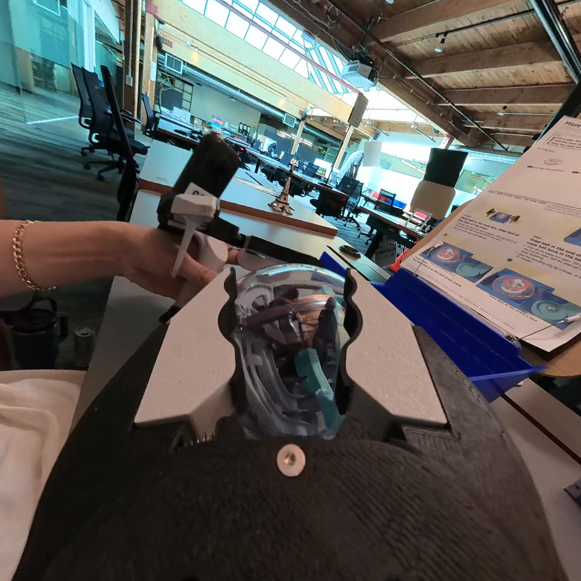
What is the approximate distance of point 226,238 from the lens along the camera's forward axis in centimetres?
25.5

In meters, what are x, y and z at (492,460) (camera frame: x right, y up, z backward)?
(0.044, -0.037, -0.053)

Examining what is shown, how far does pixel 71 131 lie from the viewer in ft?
13.89

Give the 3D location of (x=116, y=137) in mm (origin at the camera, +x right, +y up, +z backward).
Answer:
(-1999, 1755, -2797)

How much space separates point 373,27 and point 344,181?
2.81 meters

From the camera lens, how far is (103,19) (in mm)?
4591

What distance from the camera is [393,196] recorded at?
4.49 metres

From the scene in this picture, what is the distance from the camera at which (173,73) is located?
497.3 cm

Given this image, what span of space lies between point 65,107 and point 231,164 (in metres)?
6.63

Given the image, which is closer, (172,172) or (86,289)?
(172,172)

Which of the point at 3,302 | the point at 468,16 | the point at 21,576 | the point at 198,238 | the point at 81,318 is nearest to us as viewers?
the point at 21,576

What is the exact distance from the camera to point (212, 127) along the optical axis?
470.1 cm

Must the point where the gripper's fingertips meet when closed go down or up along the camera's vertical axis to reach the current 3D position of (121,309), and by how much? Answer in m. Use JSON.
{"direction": "down", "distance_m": 0.037}

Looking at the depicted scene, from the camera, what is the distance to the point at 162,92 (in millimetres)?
4799

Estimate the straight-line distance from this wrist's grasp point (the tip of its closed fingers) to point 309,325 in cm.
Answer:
3.8

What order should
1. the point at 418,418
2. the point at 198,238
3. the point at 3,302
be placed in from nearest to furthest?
the point at 418,418 → the point at 198,238 → the point at 3,302

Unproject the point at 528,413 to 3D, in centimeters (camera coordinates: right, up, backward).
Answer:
(39.3, -20.4, -40.3)

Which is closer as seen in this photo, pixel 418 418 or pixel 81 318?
pixel 418 418

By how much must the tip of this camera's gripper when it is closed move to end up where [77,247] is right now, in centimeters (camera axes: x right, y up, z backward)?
(-22.9, 3.1, -11.0)

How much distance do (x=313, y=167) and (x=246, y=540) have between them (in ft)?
18.20

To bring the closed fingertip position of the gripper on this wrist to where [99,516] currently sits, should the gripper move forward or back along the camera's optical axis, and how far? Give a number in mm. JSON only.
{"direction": "back", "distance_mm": 110}

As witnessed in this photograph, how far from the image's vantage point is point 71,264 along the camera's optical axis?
0.873 feet

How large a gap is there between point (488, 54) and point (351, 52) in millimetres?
2279

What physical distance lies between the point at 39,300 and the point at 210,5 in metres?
6.43

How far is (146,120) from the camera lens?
4.40 meters

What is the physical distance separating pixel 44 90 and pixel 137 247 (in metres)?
6.31

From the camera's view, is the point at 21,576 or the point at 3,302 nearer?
the point at 21,576
